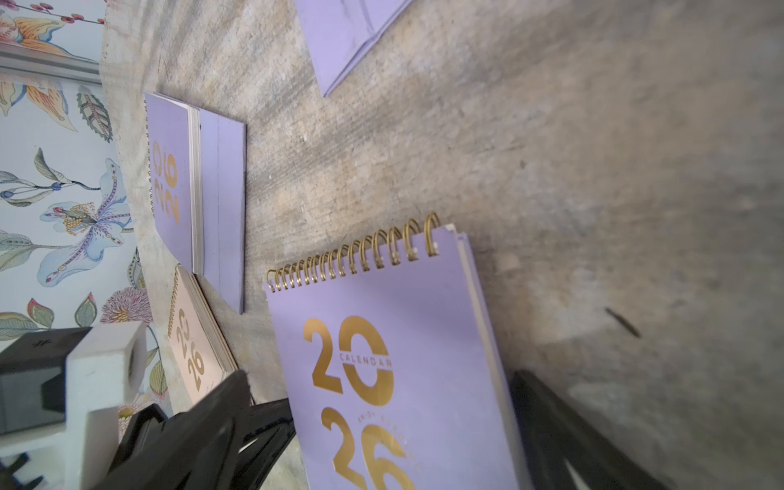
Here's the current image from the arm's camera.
(1) Left of the end effector or right of it, where's the lilac cover seen at (167, 116)?
Solution: left
(2) what depth is the lilac cover seen at (167, 116) at
Report lengths in metres. Round it. Leave out the unit.
Solution: 0.26
(3) In the wrist-mounted camera's frame, is an up or a down shift needed to point at the lilac cover seen at (167, 116)?
Solution: up
